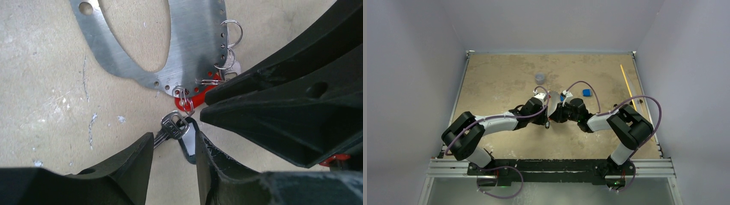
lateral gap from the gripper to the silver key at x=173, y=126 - Left: 2 mm.
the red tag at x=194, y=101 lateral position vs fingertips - Right: 17 mm.
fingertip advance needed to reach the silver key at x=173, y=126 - 15 mm.
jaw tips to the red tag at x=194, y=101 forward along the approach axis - 34 mm.
